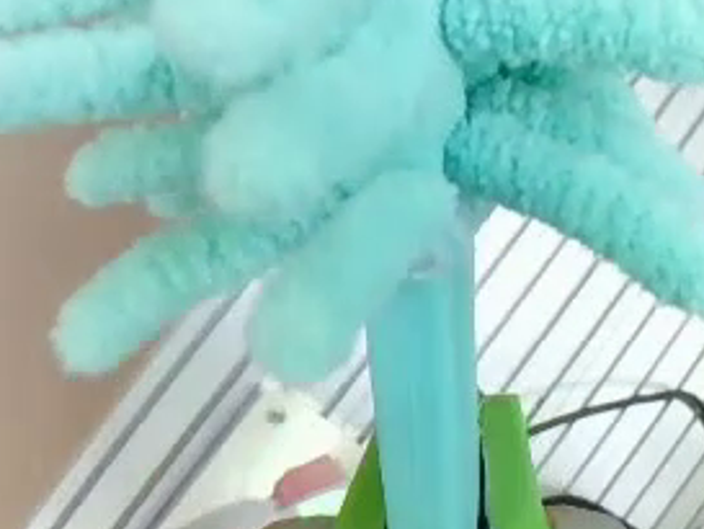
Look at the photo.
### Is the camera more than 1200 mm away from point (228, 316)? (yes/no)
No

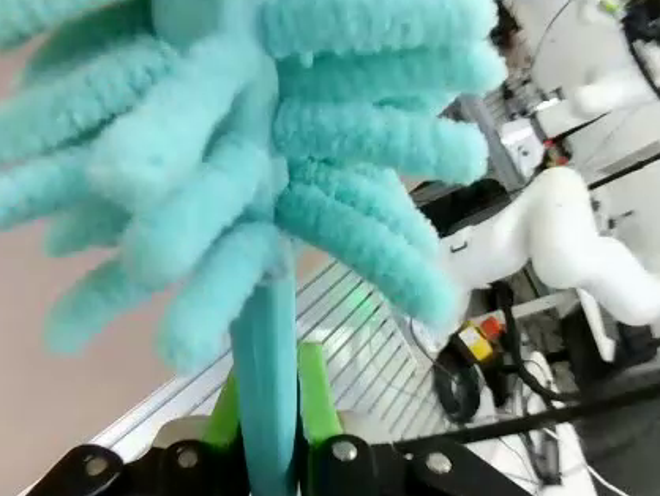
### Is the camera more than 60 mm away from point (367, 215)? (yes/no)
Yes

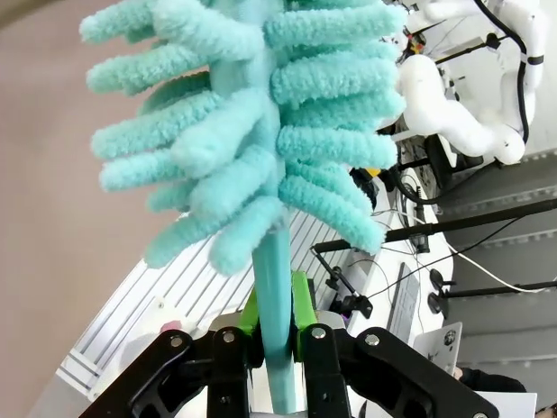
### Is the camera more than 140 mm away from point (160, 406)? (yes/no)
No

